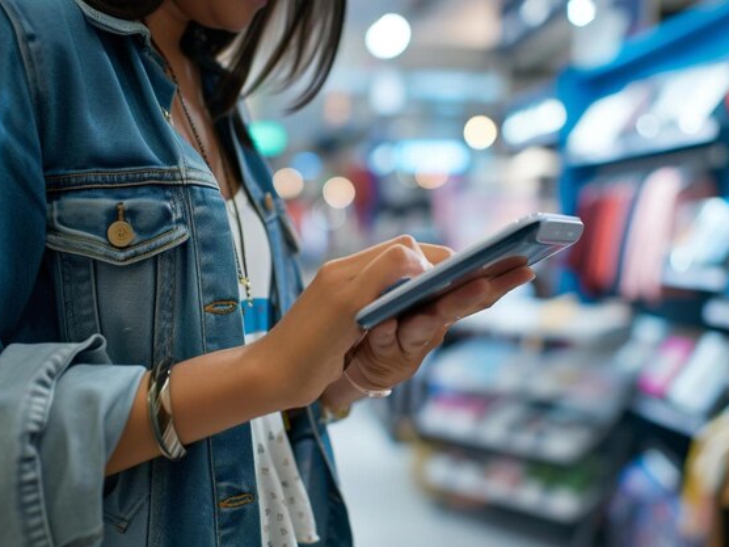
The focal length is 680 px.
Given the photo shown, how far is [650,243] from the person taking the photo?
120 inches

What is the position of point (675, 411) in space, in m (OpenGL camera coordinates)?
(1.15, -0.51, -2.51)

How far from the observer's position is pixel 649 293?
302 cm

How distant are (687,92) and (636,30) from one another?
2.88ft

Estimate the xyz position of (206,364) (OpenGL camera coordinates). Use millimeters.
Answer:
(-143, -82, -617)

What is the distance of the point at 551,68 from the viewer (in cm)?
627

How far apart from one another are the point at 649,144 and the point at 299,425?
2.56 meters

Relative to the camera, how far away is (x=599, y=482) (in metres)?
3.05

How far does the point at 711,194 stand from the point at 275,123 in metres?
9.23

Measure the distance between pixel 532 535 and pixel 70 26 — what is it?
3.22 metres

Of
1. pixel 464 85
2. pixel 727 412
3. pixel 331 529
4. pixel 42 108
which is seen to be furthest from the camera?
pixel 464 85

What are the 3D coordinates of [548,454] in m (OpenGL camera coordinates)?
(0.82, -0.80, -3.01)

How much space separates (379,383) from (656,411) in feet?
7.27

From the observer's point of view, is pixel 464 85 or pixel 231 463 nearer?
pixel 231 463

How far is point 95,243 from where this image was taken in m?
0.65

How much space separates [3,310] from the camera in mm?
601

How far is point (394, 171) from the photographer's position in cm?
737

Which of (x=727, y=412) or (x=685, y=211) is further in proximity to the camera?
(x=685, y=211)

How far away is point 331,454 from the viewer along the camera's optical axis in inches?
40.3

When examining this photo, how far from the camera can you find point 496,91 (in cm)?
760

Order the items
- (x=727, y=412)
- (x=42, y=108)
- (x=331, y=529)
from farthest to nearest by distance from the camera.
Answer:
(x=727, y=412) → (x=331, y=529) → (x=42, y=108)

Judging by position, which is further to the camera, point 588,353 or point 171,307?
point 588,353

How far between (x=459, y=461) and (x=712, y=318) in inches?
64.5
